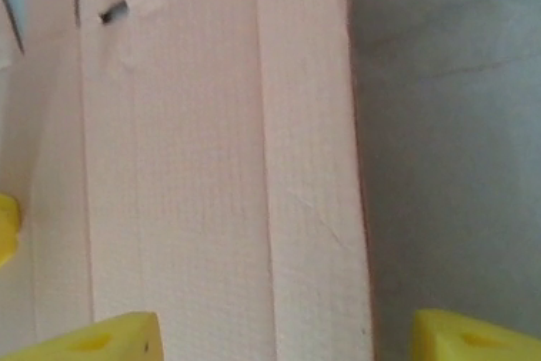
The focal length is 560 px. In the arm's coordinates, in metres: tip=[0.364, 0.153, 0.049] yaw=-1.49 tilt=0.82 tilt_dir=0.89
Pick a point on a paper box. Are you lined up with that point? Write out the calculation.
Paper box: pixel (164, 123)
Spot straight below the gripper: (391, 296)
Error right in the picture ~ -0.070 m
Error up in the picture ~ 0.043 m
Picture right, in the arm's axes = (cos(yaw), sin(yaw)) = (cos(-1.49), sin(-1.49)) = (0.081, -0.997)
Picture up, in the arm's axes = (-sin(yaw), cos(yaw)) = (0.997, 0.081)
Move = error right * picture right + error up * picture up = -0.070 * (0.081, -0.997) + 0.043 * (0.997, 0.081) = (0.037, 0.073) m
Goal = tip + move = (0.364, 0.153) + (0.037, 0.073) = (0.401, 0.226) m
Distance to move = sqrt(0.037**2 + 0.073**2) = 0.082 m
Lined up (within 0.02 m)? 0.082 >= 0.02, so no
